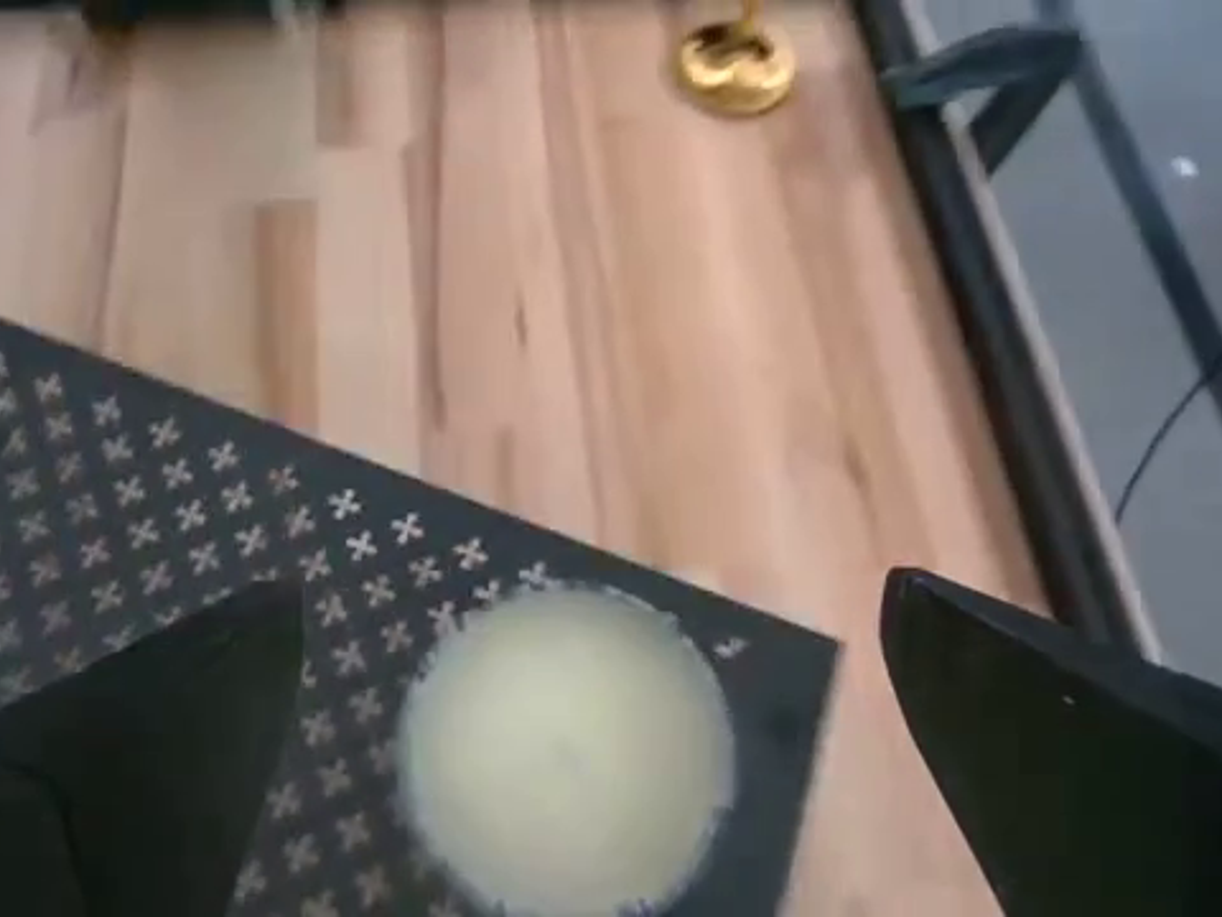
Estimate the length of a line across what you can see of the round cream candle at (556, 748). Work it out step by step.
True size ≈ 6.0 cm
Endpoints: (398, 748), (734, 748)
Size in the image = 734 - 398 = 336 px
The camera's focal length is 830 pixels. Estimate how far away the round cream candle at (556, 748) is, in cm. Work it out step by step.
Distance = focal length × true size / size in the image = 830 × 6.0 / 336 = 14.8 cm
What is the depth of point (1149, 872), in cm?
6.7
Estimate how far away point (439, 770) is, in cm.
14.2
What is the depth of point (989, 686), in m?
0.085
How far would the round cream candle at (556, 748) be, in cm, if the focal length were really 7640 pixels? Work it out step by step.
Distance = focal length × true size / size in the image = 7640 × 6.0 / 336 = 136.4 cm
